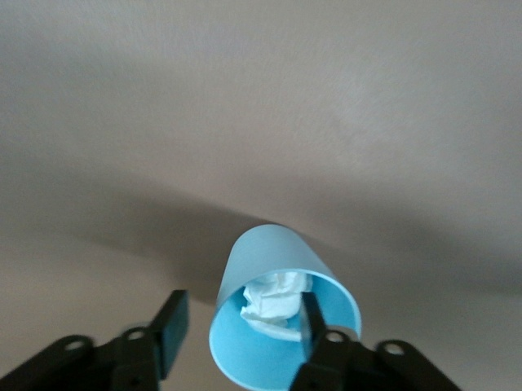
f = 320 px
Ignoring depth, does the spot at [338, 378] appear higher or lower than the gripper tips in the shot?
lower
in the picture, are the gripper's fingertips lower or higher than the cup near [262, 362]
higher
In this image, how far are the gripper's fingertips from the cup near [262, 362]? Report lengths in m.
0.03 metres
